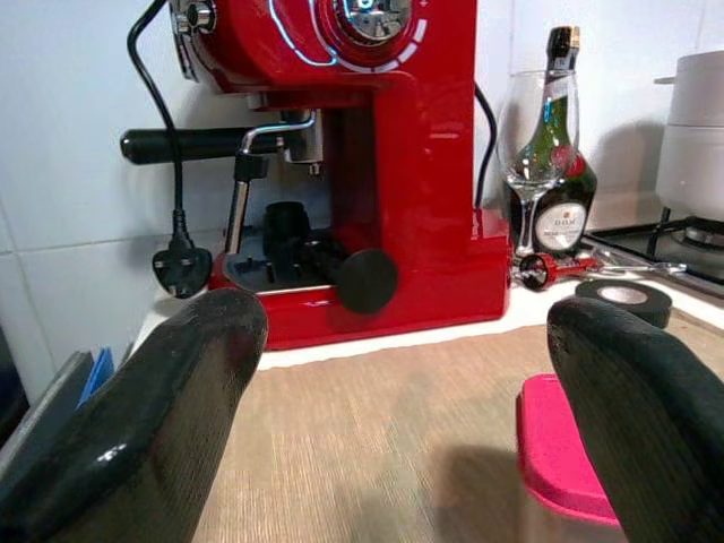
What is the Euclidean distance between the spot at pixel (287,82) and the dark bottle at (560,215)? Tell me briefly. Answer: ~337 mm
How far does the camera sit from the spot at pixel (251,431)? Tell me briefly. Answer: Approximately 266 mm.
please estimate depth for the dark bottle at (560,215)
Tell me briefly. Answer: 498 mm.
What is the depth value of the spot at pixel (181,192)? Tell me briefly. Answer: Depth: 387 mm.
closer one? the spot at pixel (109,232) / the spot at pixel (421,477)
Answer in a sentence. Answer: Pretty sure it's the spot at pixel (421,477).
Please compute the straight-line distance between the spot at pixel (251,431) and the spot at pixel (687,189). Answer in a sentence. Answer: I'd say 507 mm.
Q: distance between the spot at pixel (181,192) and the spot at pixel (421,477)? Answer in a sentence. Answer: It's about 295 mm.
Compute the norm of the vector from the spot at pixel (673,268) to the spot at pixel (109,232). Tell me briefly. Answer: Roughly 576 mm in a straight line.
